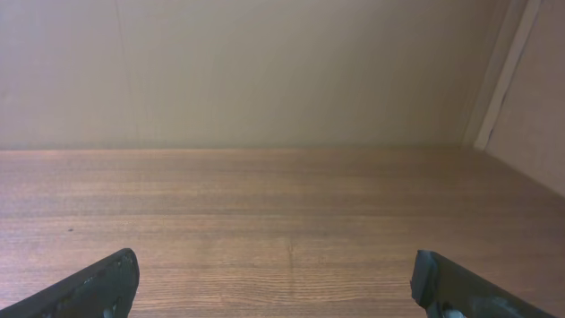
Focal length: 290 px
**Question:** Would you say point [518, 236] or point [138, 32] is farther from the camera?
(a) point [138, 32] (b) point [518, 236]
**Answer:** a

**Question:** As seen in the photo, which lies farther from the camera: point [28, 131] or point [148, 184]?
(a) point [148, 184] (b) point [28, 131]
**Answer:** b

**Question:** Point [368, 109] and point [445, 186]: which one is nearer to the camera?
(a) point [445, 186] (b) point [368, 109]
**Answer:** a

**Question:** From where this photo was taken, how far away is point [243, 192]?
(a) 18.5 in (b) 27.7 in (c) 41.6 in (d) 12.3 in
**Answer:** a

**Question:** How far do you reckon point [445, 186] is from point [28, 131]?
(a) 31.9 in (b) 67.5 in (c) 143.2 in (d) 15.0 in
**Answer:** a

